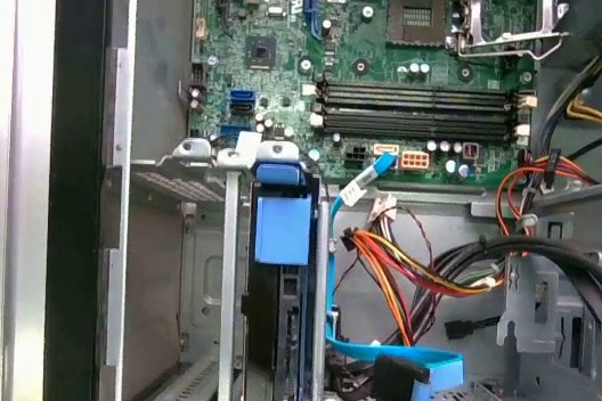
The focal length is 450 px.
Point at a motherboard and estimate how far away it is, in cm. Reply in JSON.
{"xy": [348, 70], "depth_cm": 32.1}
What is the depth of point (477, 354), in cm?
34.0
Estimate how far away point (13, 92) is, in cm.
33.7
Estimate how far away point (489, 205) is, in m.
0.327
